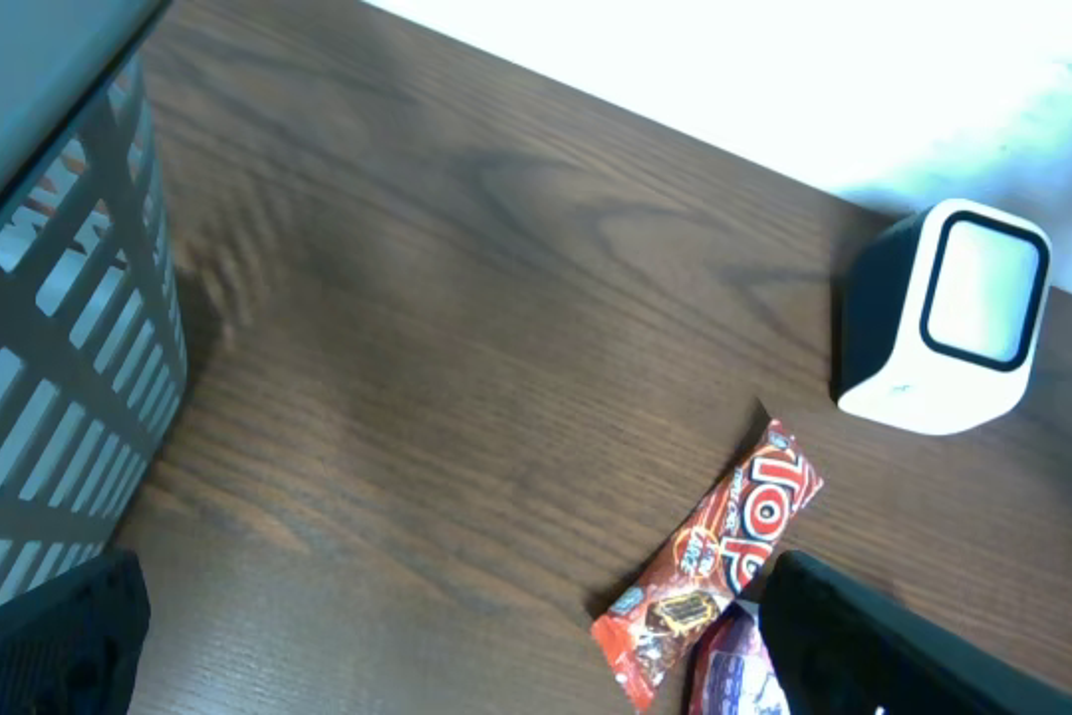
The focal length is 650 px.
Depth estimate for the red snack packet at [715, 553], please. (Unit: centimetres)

roughly 34.7 cm

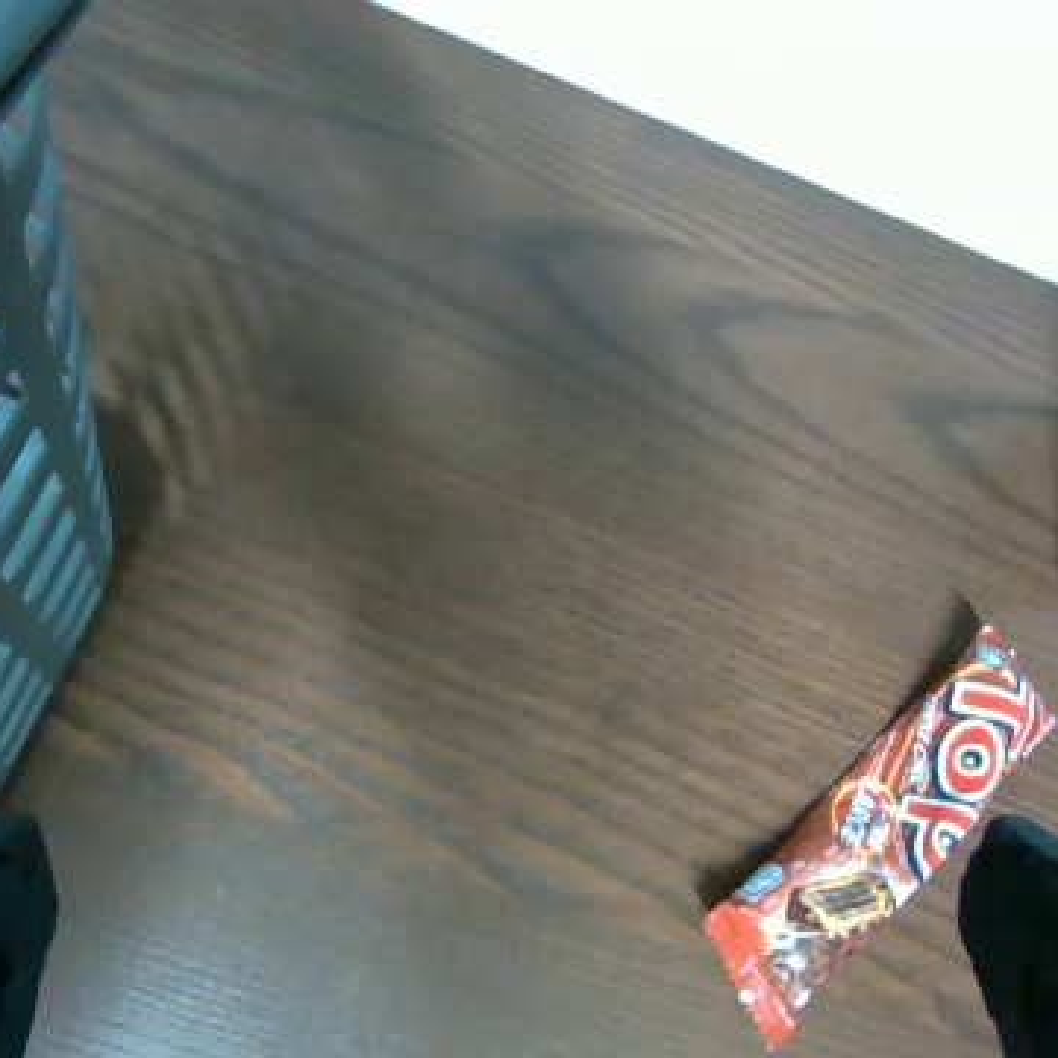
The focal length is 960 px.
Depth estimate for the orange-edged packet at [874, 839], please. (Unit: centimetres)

roughly 34.2 cm

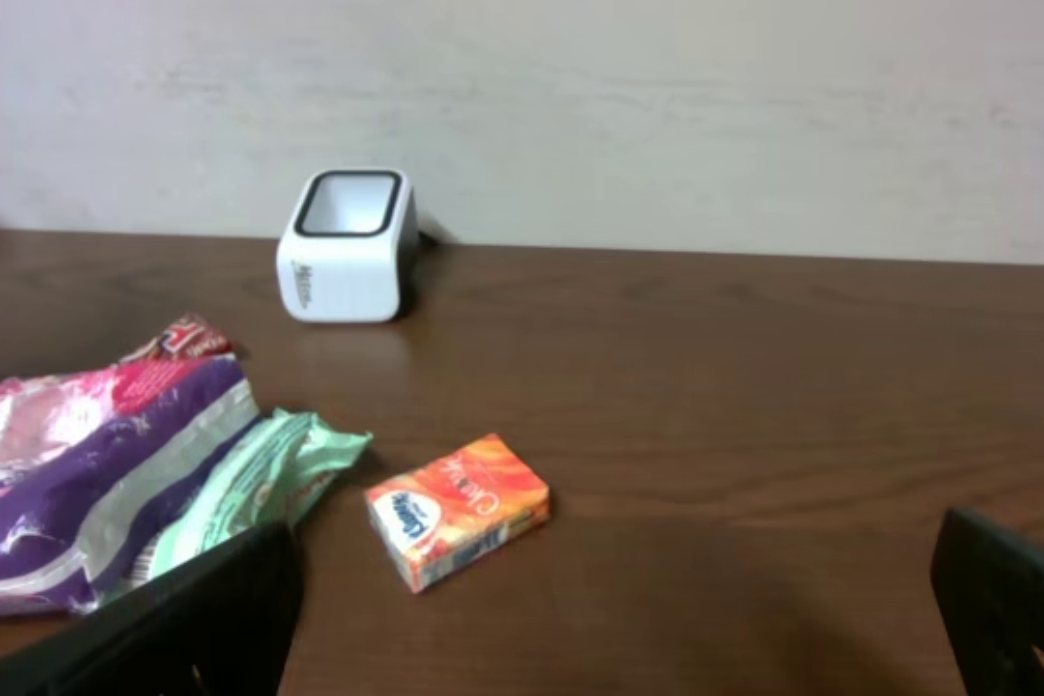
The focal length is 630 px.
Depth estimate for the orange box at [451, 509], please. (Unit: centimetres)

roughly 28.5 cm

